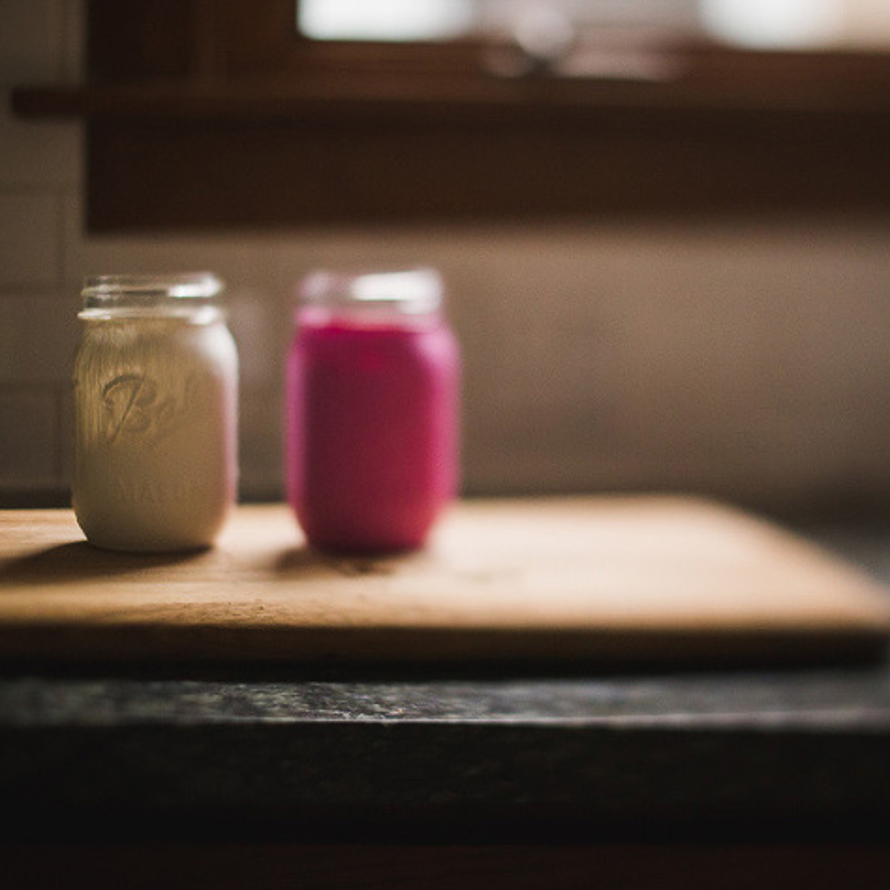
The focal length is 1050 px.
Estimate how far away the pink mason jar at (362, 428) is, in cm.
65.4
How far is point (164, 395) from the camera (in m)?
0.569
